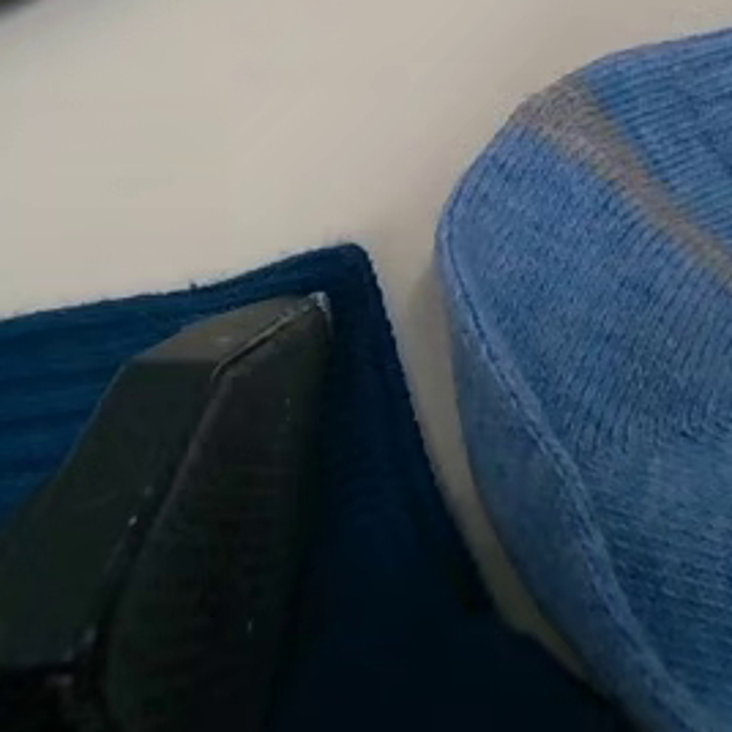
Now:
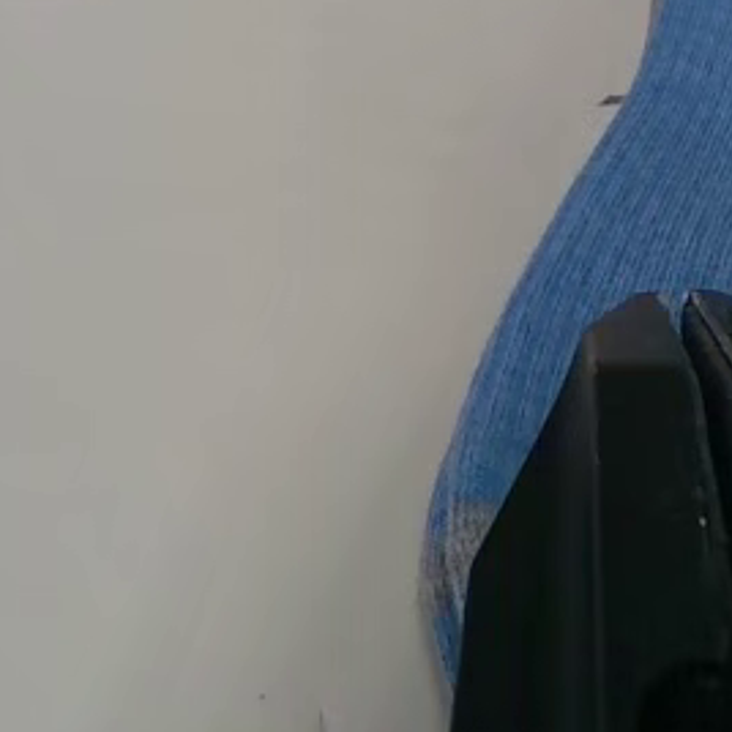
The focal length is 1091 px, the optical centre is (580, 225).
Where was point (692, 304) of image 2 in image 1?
on the gripper
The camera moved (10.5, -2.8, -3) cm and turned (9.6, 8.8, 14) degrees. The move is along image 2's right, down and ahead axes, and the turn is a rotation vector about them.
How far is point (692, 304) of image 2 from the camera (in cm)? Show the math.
Match in image 1: it moves with the camera, so can't triangulate
Depth by eye ~ 8.8 cm
